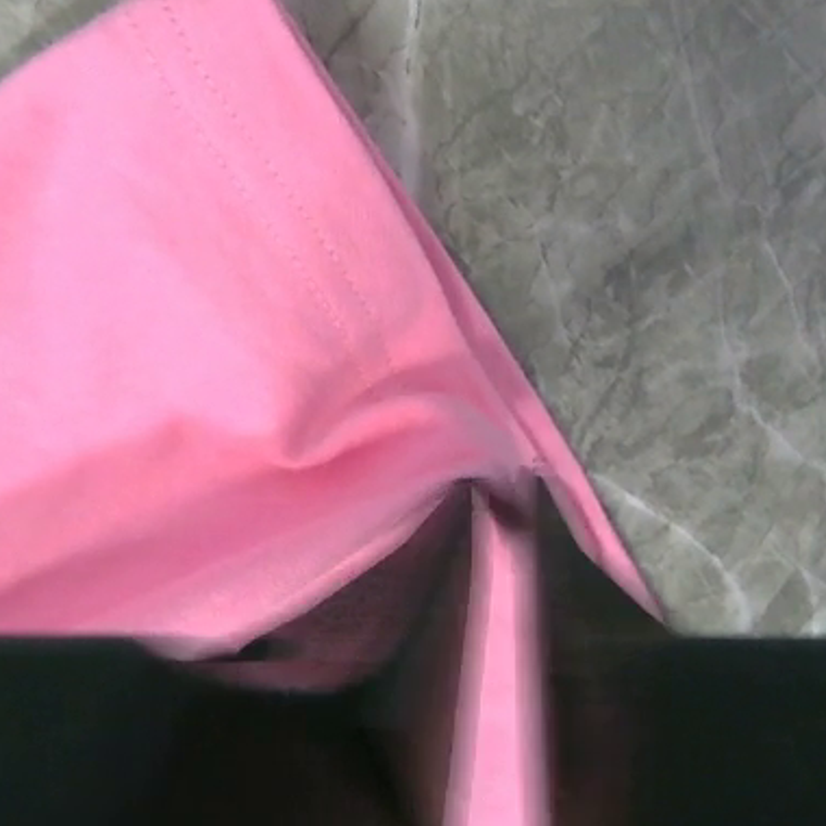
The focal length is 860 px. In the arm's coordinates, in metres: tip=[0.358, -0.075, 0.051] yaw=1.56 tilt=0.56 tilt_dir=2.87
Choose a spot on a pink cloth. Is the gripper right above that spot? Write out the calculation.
Pink cloth: at (159, 364)
Where the gripper would land: (490, 455)
Gap right in the image ≈ -0.060 m
Gap up in the image ≈ 0.020 m
Image right, in the arm's axes = (cos(yaw), sin(yaw)) = (cos(1.56), sin(1.56)) = (0.011, 1.000)
Image up, in the arm's axes = (-sin(yaw), cos(yaw)) = (-1.000, 0.011)
Move = gap right × image right + gap up × image up = -0.060 × (0.011, 1.000) + 0.020 × (-1.000, 0.011) = (-0.021, -0.060) m
Goal = tip + move = (0.358, -0.075) + (-0.021, -0.060) = (0.337, -0.135) m
Distance to move = √((-0.021)² + (-0.060)²) = 0.064 m
Lined up (within 0.02 m)? 0.064 ≥ 0.02, so no
